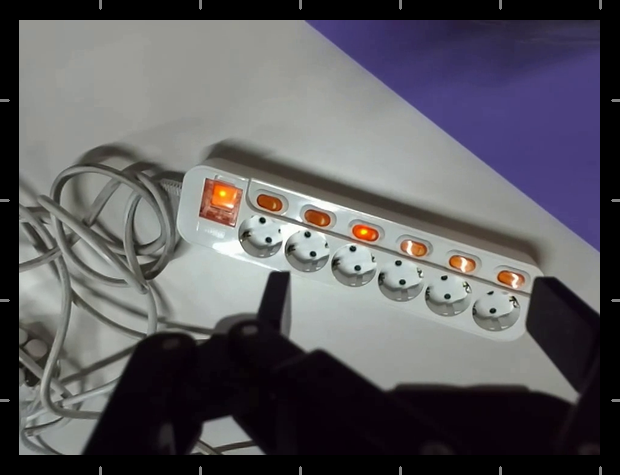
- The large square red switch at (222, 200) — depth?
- Roughly 37.7 centimetres.
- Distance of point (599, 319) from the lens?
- Roughly 12.4 centimetres.
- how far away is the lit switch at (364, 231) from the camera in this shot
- Roughly 37.1 centimetres.
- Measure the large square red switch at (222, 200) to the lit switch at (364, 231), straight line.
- Roughly 12.2 centimetres.
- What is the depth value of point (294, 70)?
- Roughly 37.0 centimetres.
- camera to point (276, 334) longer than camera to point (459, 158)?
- Nope.
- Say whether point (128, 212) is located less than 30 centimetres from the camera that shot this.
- Nope.
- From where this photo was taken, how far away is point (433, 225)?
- Roughly 38.3 centimetres.
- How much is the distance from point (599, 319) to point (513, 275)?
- Roughly 25.4 centimetres.
